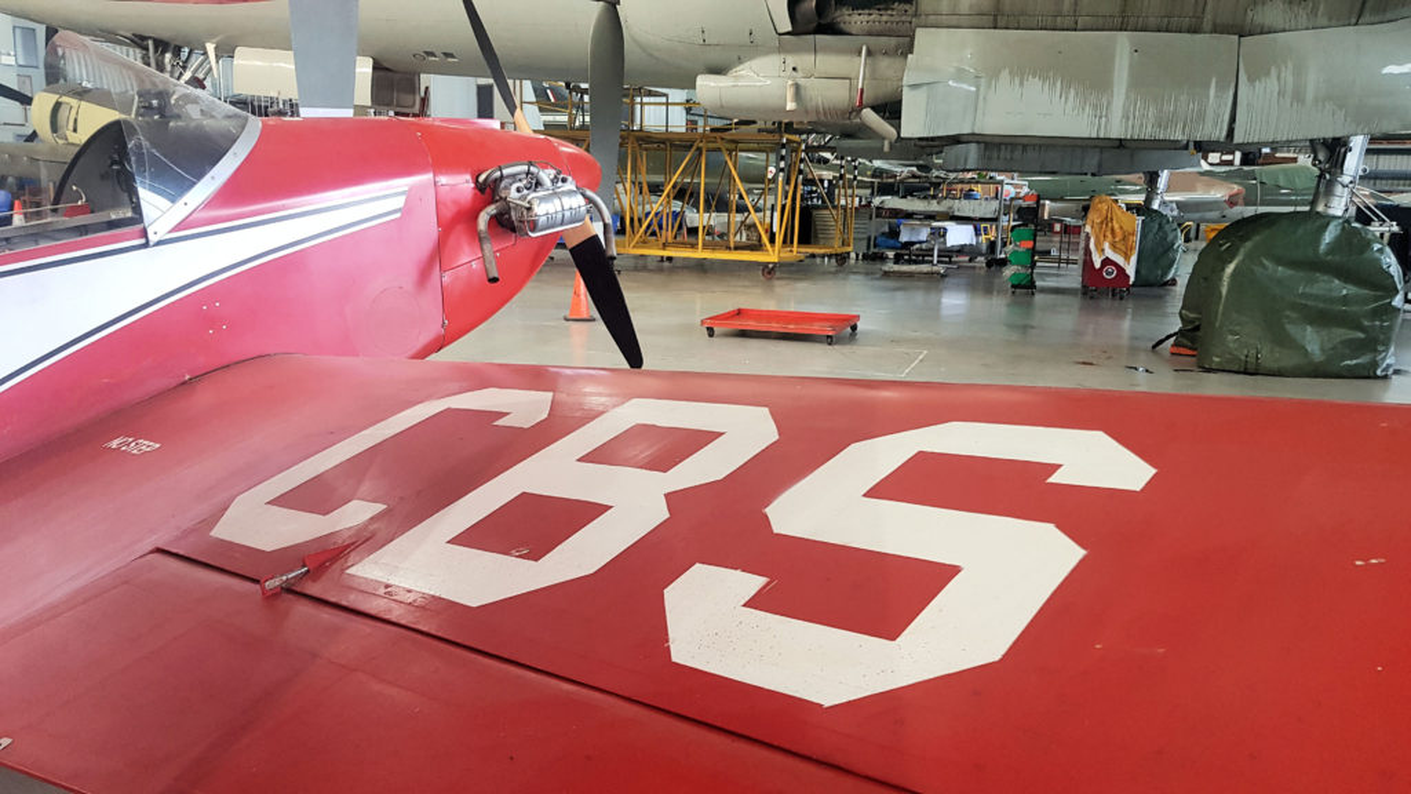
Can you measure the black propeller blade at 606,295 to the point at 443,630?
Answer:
Approximately 1.85 meters.
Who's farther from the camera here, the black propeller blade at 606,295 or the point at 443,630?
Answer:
The black propeller blade at 606,295.
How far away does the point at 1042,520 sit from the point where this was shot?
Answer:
Approximately 1.73 meters.
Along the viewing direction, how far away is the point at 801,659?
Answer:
Approximately 1.59 meters.
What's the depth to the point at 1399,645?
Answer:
Approximately 1.51 meters.
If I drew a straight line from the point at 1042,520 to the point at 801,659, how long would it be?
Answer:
Approximately 0.51 meters.
